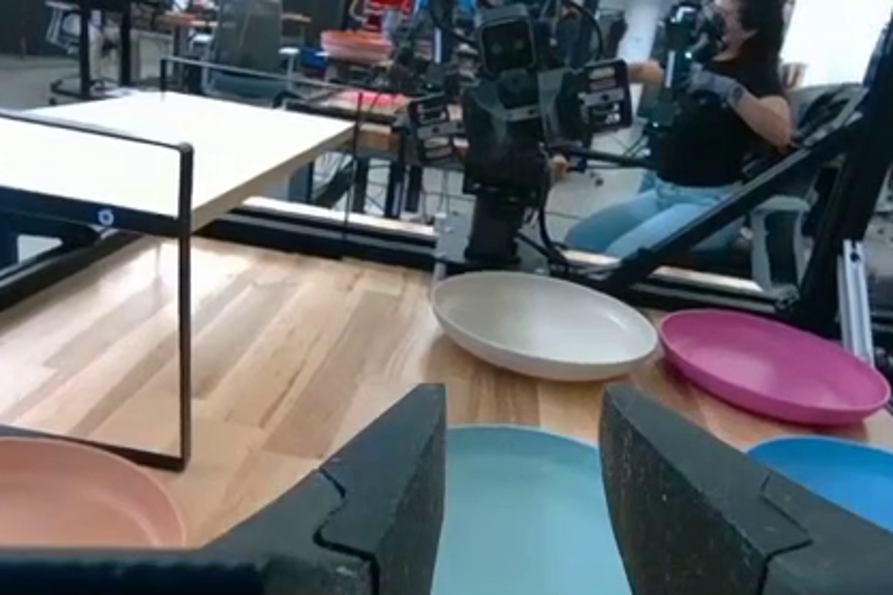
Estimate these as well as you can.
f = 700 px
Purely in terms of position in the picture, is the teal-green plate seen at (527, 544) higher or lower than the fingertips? The teal-green plate seen at (527, 544) is lower in the picture.
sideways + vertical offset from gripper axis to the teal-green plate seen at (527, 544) Move the gripper 2.0 centimeters right and 19.3 centimeters down.
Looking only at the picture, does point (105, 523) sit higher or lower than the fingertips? In the picture, point (105, 523) appears lower than the fingertips.
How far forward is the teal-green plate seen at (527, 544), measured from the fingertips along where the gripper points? The teal-green plate seen at (527, 544): 20.2 centimeters.
